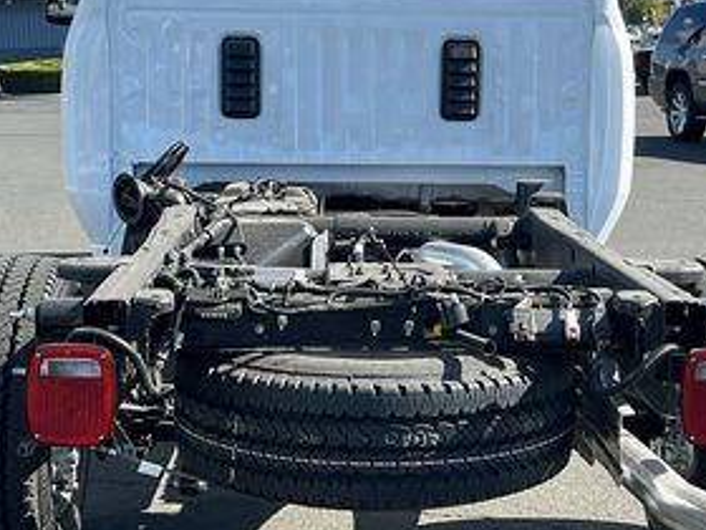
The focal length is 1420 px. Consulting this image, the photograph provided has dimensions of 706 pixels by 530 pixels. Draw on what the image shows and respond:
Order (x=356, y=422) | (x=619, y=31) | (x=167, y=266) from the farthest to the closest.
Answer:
(x=619, y=31)
(x=167, y=266)
(x=356, y=422)

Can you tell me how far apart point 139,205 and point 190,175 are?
2.34ft

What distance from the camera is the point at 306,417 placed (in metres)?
3.22

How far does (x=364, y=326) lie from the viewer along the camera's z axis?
3.47m

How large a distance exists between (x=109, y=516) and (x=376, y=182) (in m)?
1.71

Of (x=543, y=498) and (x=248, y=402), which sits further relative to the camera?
(x=543, y=498)

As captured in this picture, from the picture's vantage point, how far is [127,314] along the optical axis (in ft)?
10.8

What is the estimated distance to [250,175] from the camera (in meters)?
5.59

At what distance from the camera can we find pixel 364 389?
3202 millimetres

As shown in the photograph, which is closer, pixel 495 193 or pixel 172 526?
pixel 172 526

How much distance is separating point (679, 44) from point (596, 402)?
16.1 metres

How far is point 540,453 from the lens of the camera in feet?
11.1

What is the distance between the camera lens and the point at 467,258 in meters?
4.58

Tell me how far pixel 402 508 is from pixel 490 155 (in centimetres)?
256

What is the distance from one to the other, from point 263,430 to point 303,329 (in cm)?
29

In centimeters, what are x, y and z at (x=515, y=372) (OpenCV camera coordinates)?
(38, 25, 336)

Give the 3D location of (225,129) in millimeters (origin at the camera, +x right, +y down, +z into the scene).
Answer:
(-498, -528, 5539)

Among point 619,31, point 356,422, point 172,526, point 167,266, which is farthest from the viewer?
point 619,31

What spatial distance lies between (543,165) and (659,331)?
89.4 inches

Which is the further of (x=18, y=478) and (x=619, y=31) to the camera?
(x=619, y=31)

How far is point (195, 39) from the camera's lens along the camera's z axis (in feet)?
18.0

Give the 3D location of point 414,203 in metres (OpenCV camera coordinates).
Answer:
(0.25, -0.25, 5.65)

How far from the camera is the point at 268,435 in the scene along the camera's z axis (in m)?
3.27
